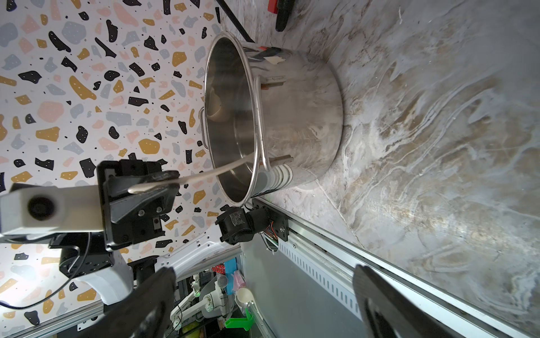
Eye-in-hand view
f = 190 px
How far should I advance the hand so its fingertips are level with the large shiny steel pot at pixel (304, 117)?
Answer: 0.210 metres more.
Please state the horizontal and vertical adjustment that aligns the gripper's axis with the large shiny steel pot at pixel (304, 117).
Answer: You'd move 0.053 metres to the right and 0.027 metres up.
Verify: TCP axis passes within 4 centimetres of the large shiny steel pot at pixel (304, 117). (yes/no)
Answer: No.
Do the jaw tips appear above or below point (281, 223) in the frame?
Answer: The jaw tips appear below point (281, 223) in the frame.
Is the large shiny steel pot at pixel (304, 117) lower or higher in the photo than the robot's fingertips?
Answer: The large shiny steel pot at pixel (304, 117) is higher in the photo.
